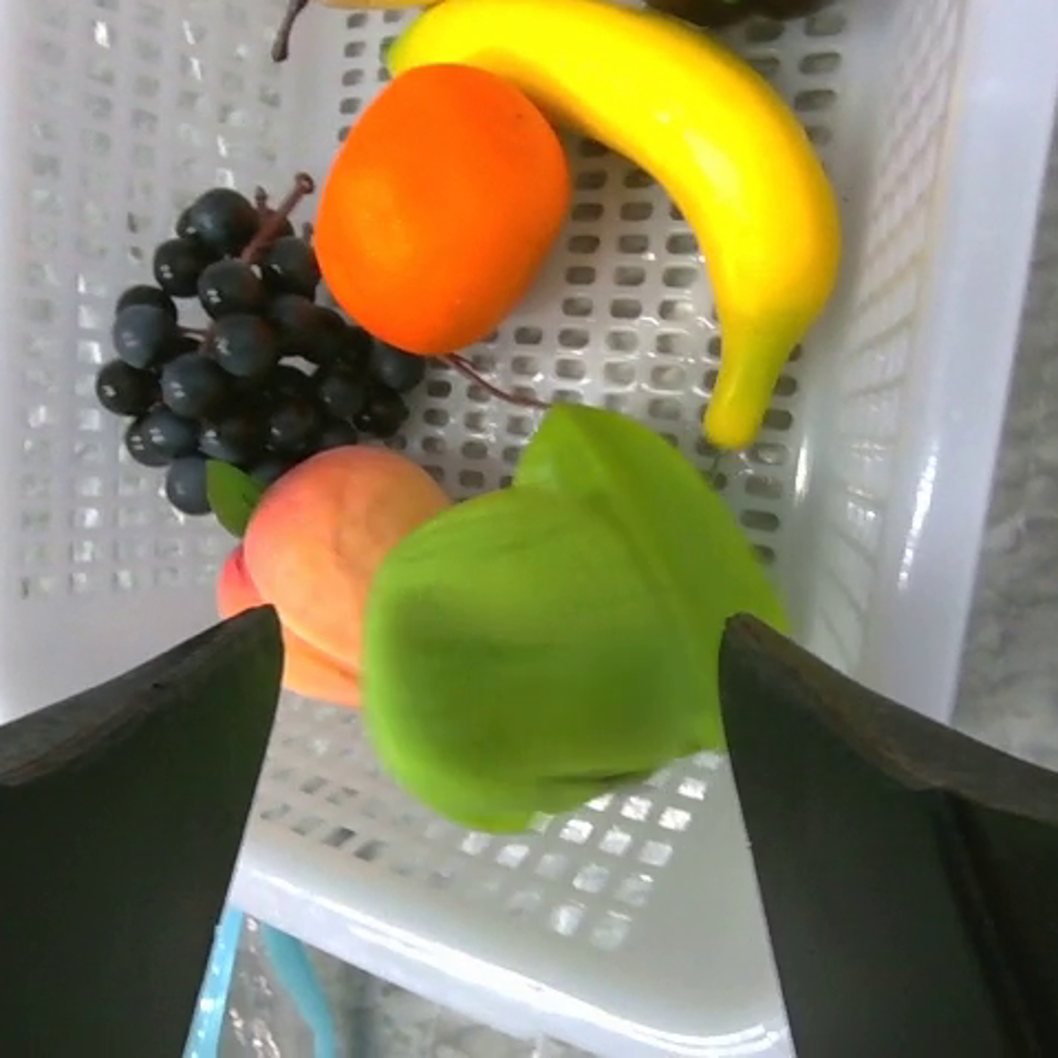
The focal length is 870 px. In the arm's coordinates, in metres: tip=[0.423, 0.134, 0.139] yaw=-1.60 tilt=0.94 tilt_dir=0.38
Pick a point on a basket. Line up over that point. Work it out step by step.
Basket: at (948, 439)
Spot straight below the gripper: (599, 602)
Offset right in the image ~ 0.069 m
Offset up in the image ~ 0.032 m
Image right, in the arm's axes = (cos(yaw), sin(yaw)) = (cos(-1.60), sin(-1.60)) = (-0.029, -1.000)
Image up, in the arm's axes = (-sin(yaw), cos(yaw)) = (1.000, -0.029)
Move = offset right * image right + offset up * image up = 0.069 * (-0.029, -1.000) + 0.032 * (1.000, -0.029) = (0.030, -0.070) m
Target = tip + move = (0.423, 0.134) + (0.030, -0.070) = (0.453, 0.064) m
Length of the move = sqrt(0.030**2 + (-0.070)**2) = 0.076 m
Lined up to begin with (within 0.02 m)? 0.076 >= 0.02, so no
